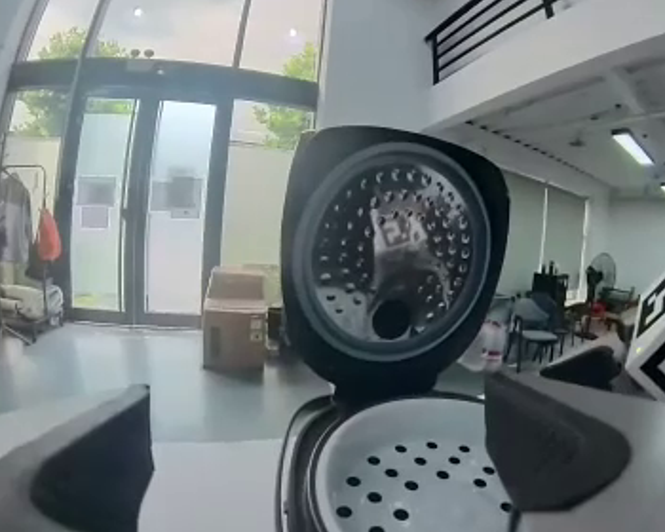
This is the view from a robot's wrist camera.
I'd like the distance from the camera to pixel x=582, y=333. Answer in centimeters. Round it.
around 372 cm
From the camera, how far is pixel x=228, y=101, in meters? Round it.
around 2.57 m
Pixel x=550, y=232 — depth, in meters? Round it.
around 4.14 m
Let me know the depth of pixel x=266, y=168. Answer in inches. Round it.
around 111 in
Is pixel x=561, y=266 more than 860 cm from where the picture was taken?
no
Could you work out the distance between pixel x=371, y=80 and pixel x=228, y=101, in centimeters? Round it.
around 157 cm
